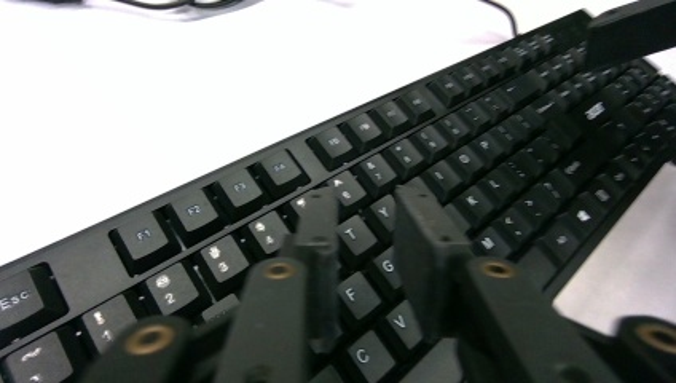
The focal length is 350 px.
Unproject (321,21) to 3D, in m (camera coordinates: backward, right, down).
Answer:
(-0.237, -0.012, -0.117)

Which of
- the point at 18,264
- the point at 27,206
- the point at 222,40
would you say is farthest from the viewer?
the point at 222,40

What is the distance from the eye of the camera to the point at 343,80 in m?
0.21

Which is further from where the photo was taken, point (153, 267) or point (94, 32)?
point (94, 32)

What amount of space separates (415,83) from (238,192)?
0.12 m

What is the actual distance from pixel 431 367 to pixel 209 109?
15.7cm

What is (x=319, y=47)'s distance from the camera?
8.81 inches

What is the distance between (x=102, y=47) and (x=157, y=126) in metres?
0.06

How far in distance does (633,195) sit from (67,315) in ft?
0.91

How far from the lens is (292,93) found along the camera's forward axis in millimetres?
199

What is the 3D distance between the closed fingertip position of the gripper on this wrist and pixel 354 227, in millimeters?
28

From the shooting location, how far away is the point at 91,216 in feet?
0.46

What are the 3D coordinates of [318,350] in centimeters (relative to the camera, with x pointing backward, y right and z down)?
(-11.6, -0.7, 5.3)

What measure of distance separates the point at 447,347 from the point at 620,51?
15.2cm

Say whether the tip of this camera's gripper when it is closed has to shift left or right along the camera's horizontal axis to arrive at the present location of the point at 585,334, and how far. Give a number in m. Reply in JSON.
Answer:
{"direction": "right", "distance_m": 0.036}

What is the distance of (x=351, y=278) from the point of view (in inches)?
5.17

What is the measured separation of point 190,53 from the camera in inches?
7.70

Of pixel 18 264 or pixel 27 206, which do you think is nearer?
pixel 18 264

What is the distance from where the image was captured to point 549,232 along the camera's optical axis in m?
0.17

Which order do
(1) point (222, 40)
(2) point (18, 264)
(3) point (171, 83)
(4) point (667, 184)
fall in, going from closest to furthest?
(2) point (18, 264) < (3) point (171, 83) < (1) point (222, 40) < (4) point (667, 184)

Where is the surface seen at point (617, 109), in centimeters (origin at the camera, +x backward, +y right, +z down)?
(-23.8, 19.4, -5.7)

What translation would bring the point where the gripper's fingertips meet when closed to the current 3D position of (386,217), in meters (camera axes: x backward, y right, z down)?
(-0.033, 0.011, 0.004)

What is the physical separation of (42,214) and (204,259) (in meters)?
0.07

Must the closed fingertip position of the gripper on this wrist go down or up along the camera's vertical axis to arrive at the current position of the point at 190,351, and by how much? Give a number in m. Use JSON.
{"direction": "down", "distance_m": 0.019}

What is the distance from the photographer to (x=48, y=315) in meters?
0.10

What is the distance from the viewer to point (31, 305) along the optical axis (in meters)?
0.10

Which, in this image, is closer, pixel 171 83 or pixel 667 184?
pixel 171 83
